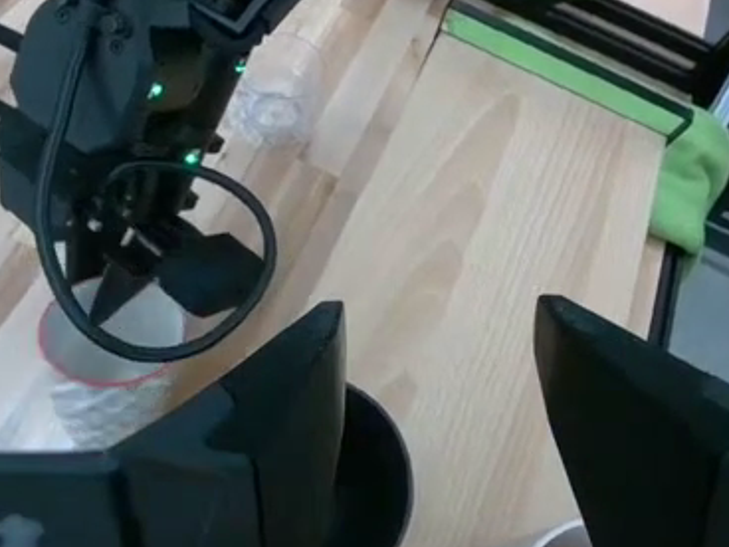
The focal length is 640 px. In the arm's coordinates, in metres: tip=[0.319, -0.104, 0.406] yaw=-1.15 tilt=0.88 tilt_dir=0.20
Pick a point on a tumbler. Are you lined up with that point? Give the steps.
Tumbler: pixel (377, 454)
Spot straight below the gripper: (251, 509)
Offset right in the image ≈ 0.027 m
Offset up in the image ≈ 0.001 m
Image right, in the arm's axes = (cos(yaw), sin(yaw)) = (cos(-1.15), sin(-1.15)) = (0.408, -0.913)
Image up, in the arm's axes = (-sin(yaw), cos(yaw)) = (0.913, 0.408)
Move = offset right × image right + offset up × image up = 0.027 × (0.408, -0.913) + 0.001 × (0.913, 0.408) = (0.012, -0.024) m
Target = tip + move = (0.319, -0.104) + (0.012, -0.024) = (0.331, -0.128) m
Distance to move = √(0.012² + (-0.024)²) = 0.027 m
Lined up (within 0.02 m)? 0.027 ≥ 0.02, so no
